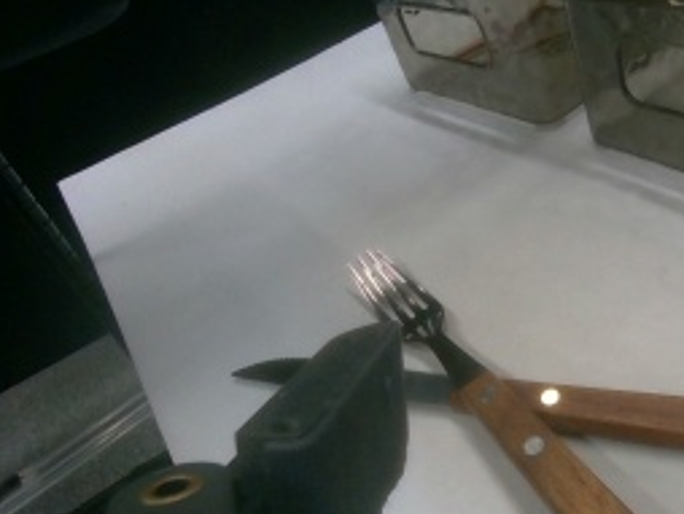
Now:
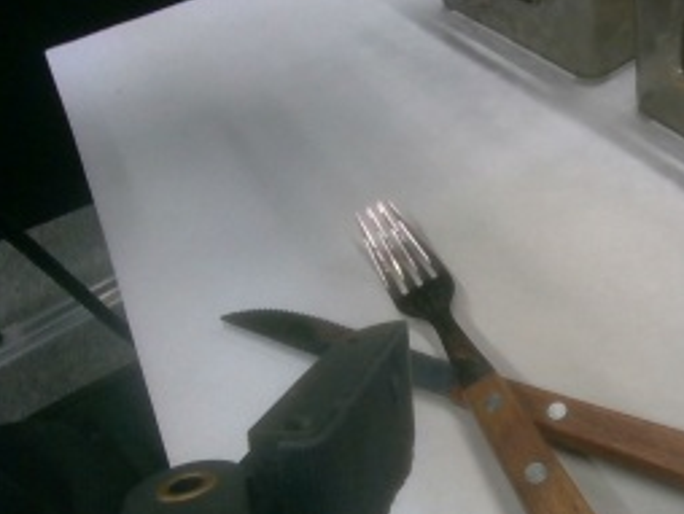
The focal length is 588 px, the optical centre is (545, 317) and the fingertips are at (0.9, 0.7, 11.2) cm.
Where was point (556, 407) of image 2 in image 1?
[548, 394]
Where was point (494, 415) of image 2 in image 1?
[489, 405]
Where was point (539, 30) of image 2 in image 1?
[497, 91]
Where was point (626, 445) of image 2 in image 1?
[617, 415]
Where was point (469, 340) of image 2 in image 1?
[464, 352]
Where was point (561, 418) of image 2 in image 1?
[555, 402]
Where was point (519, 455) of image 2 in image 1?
[517, 433]
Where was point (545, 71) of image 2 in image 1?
[506, 125]
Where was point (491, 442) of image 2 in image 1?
[490, 429]
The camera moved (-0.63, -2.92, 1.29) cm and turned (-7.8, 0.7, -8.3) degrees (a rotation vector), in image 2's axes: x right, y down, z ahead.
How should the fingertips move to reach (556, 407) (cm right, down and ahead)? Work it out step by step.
In image 1: (548, 394)
Lens distortion: small
Without the rotation = (548, 394) rotated by (7.8, -0.7, 8.3) degrees = (536, 313)
Shift in y = 313 - 407 = -94 px
Pixels from centre = 313 - 317 = -4 px
Depth = (focal length * move down - pixels from centre * move ahead) / shift = (588 * (-2.92) - (-4) * 1.29) / (-94) = (-1716.96 - (-5.16)) / (-94) = -1711.8 / (-94) = 18.2 cm
Right of the camera = (x - centre x) * depth / focal length = (556 - 545) * 18.2 / 588 = 0.3 cm
Down from the camera = (y - centre y) * depth / focal length = (407 - 317) * 18.2 / 588 = 2.8 cm
From the fingertips = (right, down, depth) - fingertips = (0.3, 2.8, 18.2) - (0.9, 0.7, 11.2) = (-0.6, 2.1, 7.0) cm
Would closing now pinch that exact spot? no
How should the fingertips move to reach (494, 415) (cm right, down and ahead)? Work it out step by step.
In image 1: (489, 405)
Lens distortion: small
Without the rotation = (489, 405) rotated by (7.8, -0.7, 8.3) degrees = (476, 315)
Shift in y = 315 - 415 = -100 px
Pixels from centre = 315 - 317 = -2 px
Depth = (focal length * move down - pixels from centre * move ahead) / shift = (588 * (-2.92) - (-2) * 1.29) / (-100) = (-1716.96 - (-2.58)) / (-100) = -1714.38 / (-100) = 17.1 cm
Right of the camera = (x - centre x) * depth / focal length = (494 - 545) * 17.1 / 588 = -1.5 cm
Down from the camera = (y - centre y) * depth / focal length = (415 - 317) * 17.1 / 588 = 2.9 cm
From the fingertips = (right, down, depth) - fingertips = (-1.5, 2.9, 17.1) - (0.9, 0.7, 11.2) = (-2.4, 2.2, 5.9) cm
Would closing now pinch that exact spot? no
